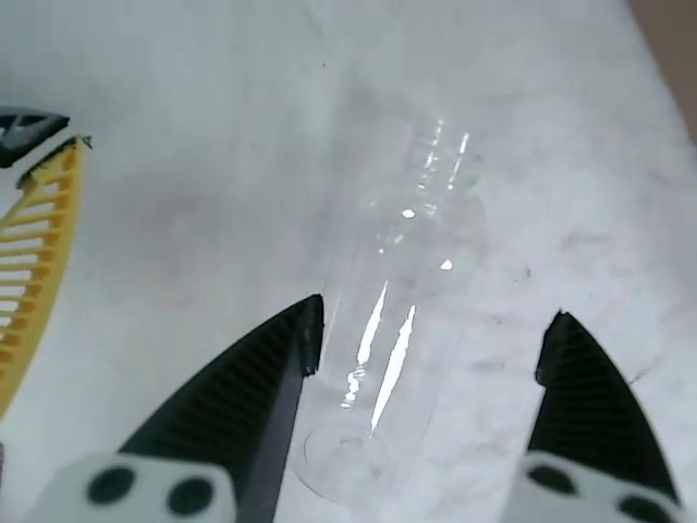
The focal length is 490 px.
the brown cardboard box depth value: 12.5 cm
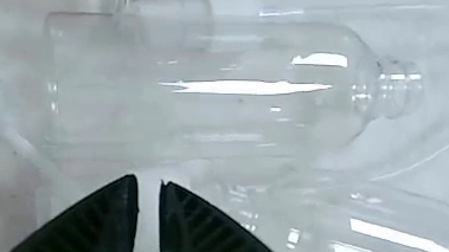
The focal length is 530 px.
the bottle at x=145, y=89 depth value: 18.0 cm
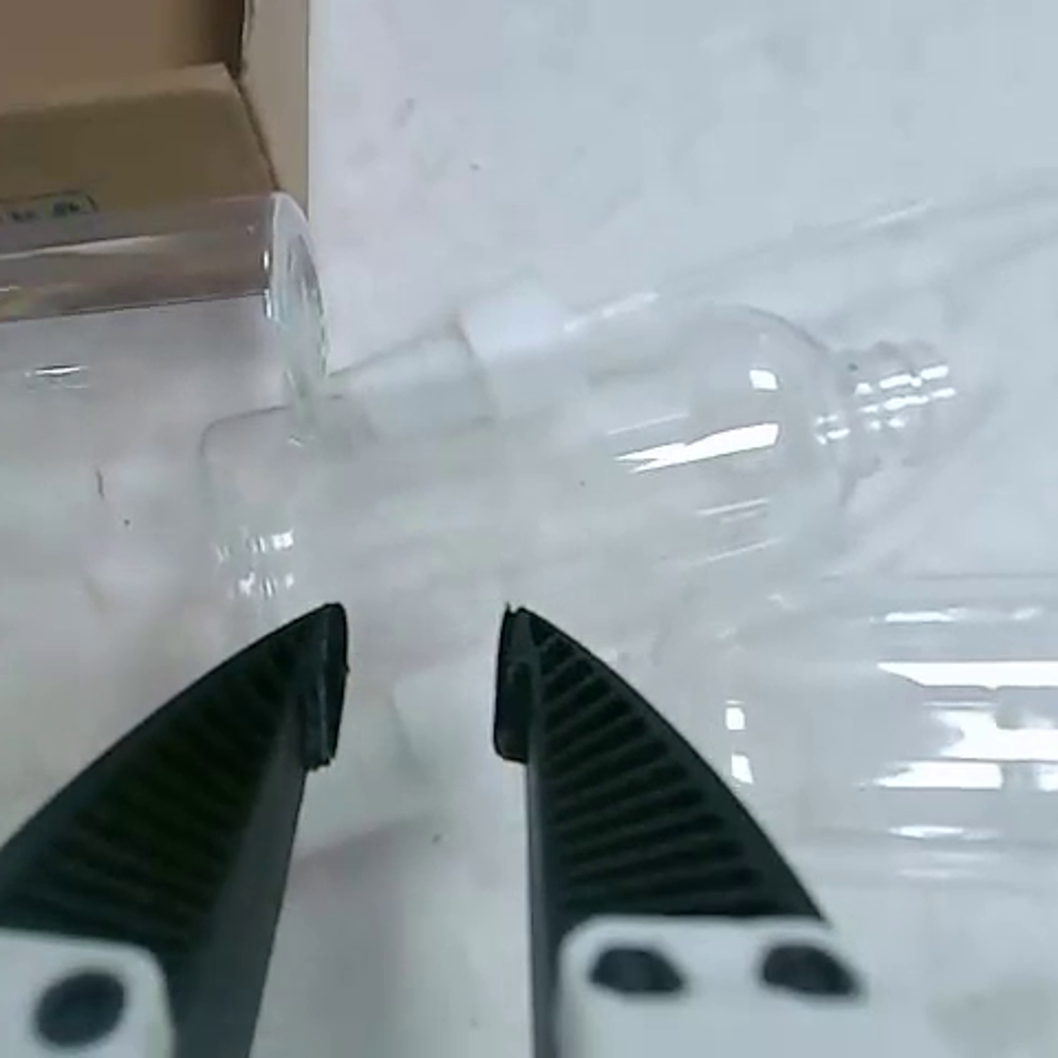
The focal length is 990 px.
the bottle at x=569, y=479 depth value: 19.8 cm
